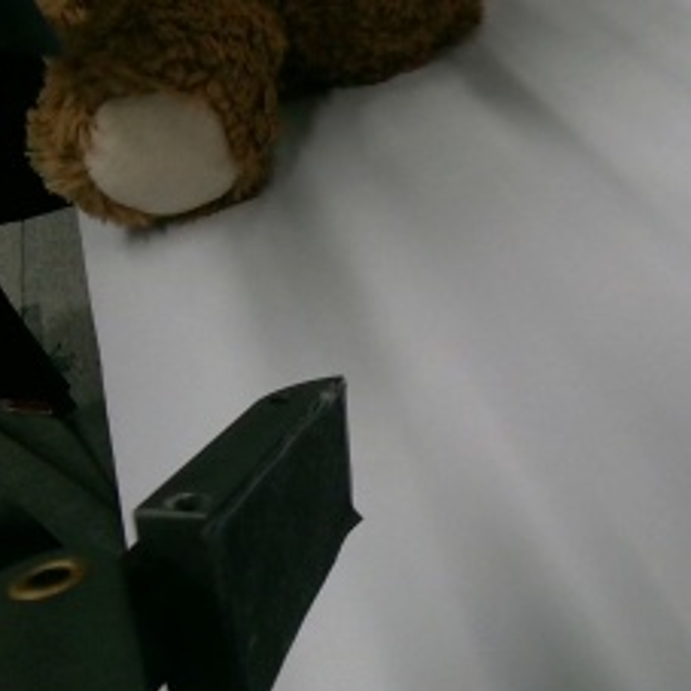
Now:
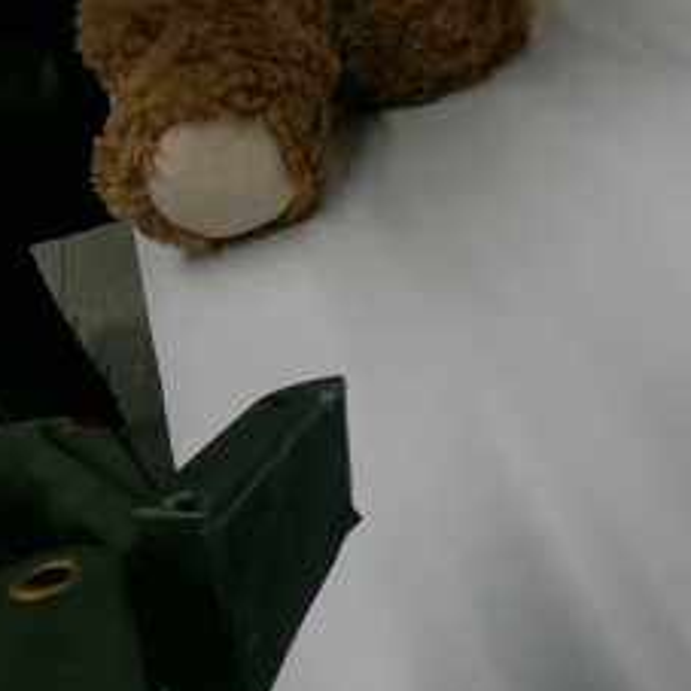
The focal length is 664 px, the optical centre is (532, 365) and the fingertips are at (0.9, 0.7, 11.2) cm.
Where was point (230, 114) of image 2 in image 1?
[168, 89]
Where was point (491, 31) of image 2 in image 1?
[441, 11]
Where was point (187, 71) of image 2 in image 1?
[122, 43]
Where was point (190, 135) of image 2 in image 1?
[127, 109]
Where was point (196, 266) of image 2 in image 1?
[139, 243]
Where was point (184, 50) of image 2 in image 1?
[118, 21]
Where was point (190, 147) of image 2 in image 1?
[127, 122]
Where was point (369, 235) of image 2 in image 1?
[325, 217]
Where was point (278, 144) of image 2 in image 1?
[220, 120]
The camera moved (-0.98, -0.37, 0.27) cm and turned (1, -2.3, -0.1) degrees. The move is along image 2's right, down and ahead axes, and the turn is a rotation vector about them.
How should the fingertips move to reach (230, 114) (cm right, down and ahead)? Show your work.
Match in image 1: (168, 89)
Lens distortion: small, but the point shifts too little to triangulate reliably
Depth by eye ≈ 21.6 cm
Right of the camera = (x - centre x) · depth / focal length = (230 - 532) · 21.6 / 664 = -9.8 cm
Down from the camera = (y - centre y) · depth / focal length = (114 - 365) · 21.6 / 664 = -8.2 cm
Offset = (right, down, depth) - fingertips = (-9.8, -8.2, 21.6) - (0.9, 0.7, 11.2) = (-10.7, -8.9, 10.4) cm
Would the fingertips close on that exact spot? no
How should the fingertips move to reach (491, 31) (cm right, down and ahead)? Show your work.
Match in image 1: (441, 11)
Lens distortion: small
Without the rotation = (441, 11) rotated by (-1, 2.3, 0.1) degrees = (469, 27)
Shift in x = 469 - 491 = -22 px
Pixels from centre = 469 - 532 = -63 px
Depth = (focal length · move right - pixels from centre · move ahead) / shift = (664 · (-0.98) - (-63) · 0.27) / (-22) = (-650.72 - (-17.01)) / (-22) = -633.71 / (-22) = 28.8 cm
Right of the camera = (x - centre x) · depth / focal length = (491 - 532) · 28.8 / 664 = -1.8 cm
Down from the camera = (y - centre y) · depth / focal length = (31 - 365) · 28.8 / 664 = -14.5 cm
Offset = (right, down, depth) - fingertips = (-1.8, -14.5, 28.8) - (0.9, 0.7, 11.2) = (-2.7, -15.2, 17.6) cm
Would the fingertips close on that exact spot? no
